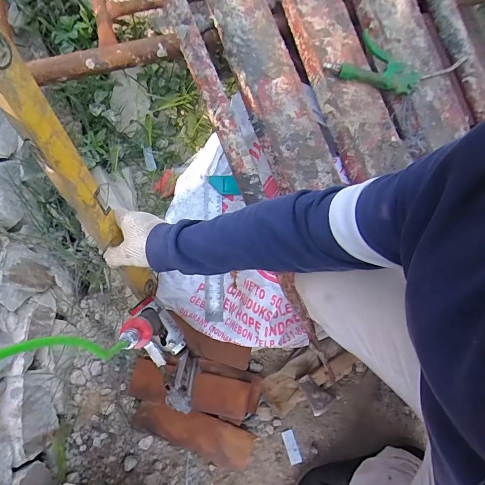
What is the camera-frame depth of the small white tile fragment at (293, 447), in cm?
72.3
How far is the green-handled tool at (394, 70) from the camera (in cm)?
59.9
